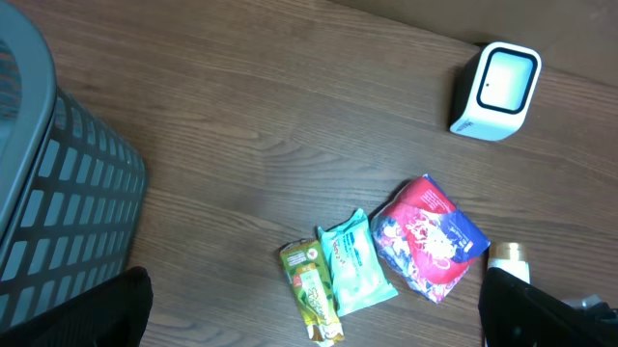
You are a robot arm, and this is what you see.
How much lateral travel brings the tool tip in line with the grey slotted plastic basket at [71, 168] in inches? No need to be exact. left: 7
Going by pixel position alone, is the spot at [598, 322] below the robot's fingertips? yes
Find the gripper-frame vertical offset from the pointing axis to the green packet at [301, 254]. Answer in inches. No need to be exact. down: 8
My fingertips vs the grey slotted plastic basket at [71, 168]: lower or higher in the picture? lower
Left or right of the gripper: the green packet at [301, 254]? left
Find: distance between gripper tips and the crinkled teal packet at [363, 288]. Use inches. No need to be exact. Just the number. 14
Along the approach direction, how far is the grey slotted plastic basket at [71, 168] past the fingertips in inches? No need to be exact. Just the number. 6
